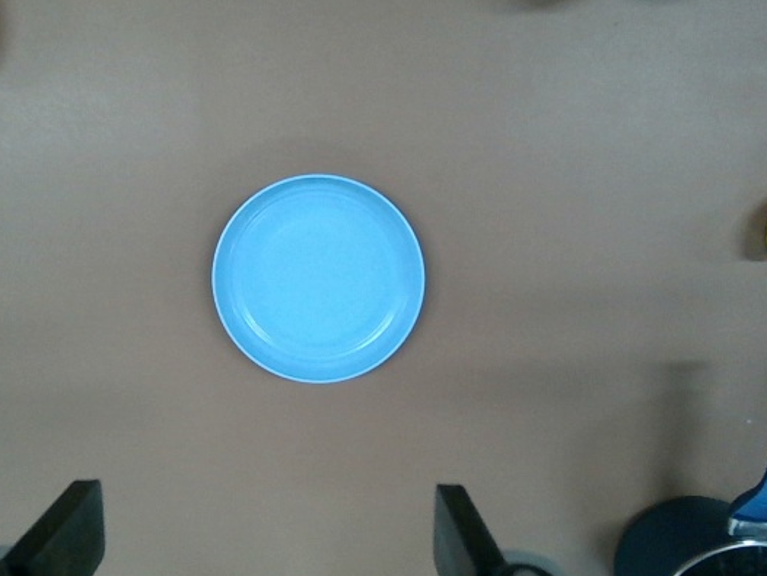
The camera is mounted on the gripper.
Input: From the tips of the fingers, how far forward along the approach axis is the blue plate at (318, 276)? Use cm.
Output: 38.4 centimetres.
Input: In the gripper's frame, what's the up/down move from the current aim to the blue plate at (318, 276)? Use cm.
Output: 3.1 centimetres up.
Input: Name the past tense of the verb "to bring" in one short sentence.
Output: The past tense of "to bring" is "brought".
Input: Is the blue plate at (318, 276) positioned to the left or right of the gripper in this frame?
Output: Right.
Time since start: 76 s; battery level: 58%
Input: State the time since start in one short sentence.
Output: The time since start is 76 s.
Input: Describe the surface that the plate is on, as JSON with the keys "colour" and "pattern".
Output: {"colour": "greyish beige", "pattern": "plain"}
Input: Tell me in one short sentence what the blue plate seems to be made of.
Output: The blue plate seems to be made of plastic.
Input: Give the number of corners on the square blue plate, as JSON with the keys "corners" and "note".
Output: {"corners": 0, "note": "The blue plate is round, not square."}
